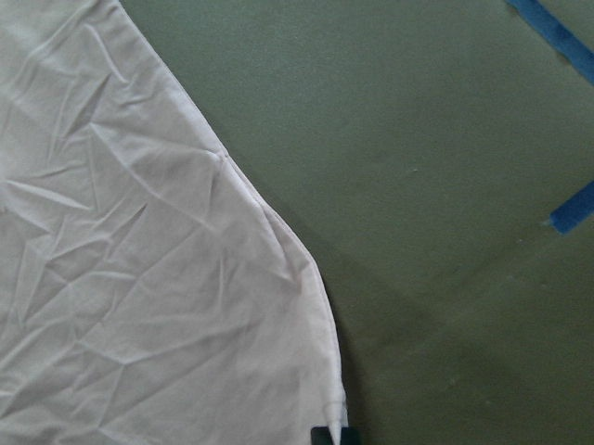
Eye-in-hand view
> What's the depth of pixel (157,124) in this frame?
220mm
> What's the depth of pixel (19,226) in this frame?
226mm
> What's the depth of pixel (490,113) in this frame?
193mm
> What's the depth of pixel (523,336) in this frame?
178mm
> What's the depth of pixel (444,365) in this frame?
182mm
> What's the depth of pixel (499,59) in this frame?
195mm
